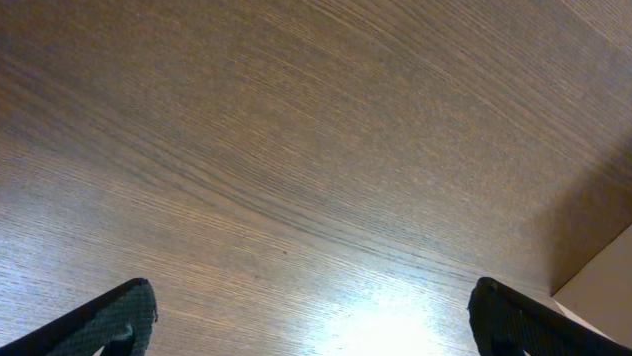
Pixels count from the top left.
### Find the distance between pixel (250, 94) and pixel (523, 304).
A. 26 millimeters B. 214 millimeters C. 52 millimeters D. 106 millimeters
B

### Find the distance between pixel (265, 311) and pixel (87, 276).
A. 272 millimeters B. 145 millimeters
B

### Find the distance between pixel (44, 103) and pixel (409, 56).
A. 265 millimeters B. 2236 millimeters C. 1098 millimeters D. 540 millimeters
A

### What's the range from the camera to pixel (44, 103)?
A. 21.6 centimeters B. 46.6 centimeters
A

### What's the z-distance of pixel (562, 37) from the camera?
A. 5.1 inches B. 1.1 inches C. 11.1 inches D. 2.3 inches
C

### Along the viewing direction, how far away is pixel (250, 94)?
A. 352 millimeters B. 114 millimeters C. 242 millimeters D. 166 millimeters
C

